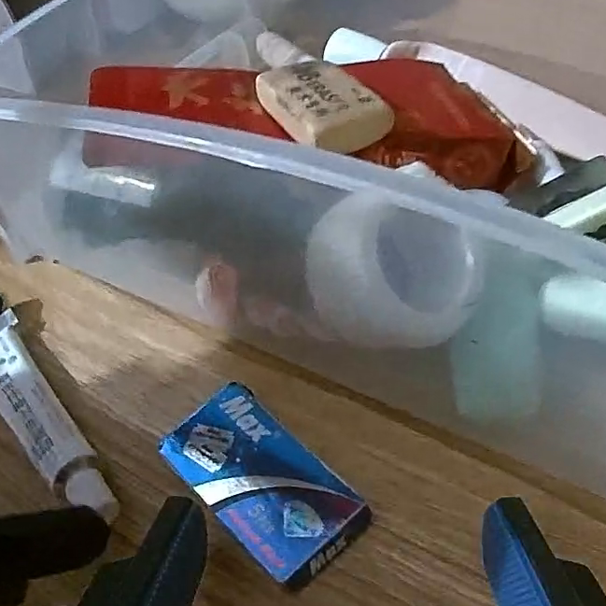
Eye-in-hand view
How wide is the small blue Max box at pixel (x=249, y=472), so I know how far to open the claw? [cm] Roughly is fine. about 3 cm
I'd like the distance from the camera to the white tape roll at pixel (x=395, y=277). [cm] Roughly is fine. about 10 cm
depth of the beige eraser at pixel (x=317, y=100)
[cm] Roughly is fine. about 14 cm
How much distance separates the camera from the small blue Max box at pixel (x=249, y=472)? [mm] about 133 mm
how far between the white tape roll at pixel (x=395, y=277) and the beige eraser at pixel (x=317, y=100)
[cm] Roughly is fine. about 7 cm
